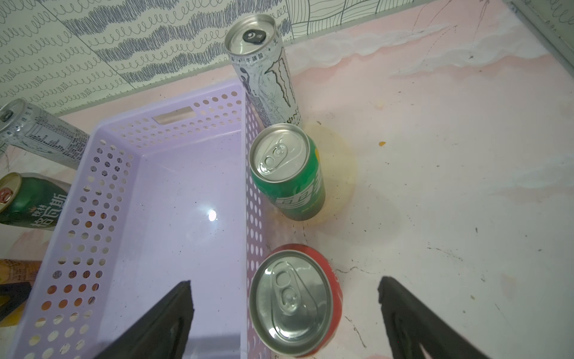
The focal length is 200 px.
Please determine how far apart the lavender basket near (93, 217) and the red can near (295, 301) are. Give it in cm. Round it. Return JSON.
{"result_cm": 32}

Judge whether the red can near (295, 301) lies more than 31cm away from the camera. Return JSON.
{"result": false}

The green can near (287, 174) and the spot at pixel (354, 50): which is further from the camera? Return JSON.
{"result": "spot at pixel (354, 50)"}

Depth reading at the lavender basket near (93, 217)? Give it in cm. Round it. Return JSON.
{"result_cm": 29}

